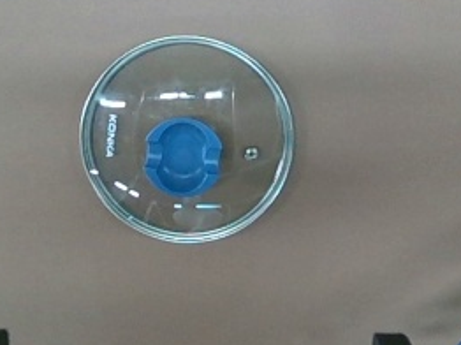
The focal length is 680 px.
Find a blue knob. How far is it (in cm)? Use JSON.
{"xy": [185, 148], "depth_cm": 50.2}
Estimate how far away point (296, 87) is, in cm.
54.3
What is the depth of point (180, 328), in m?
0.584
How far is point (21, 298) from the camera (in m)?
0.580
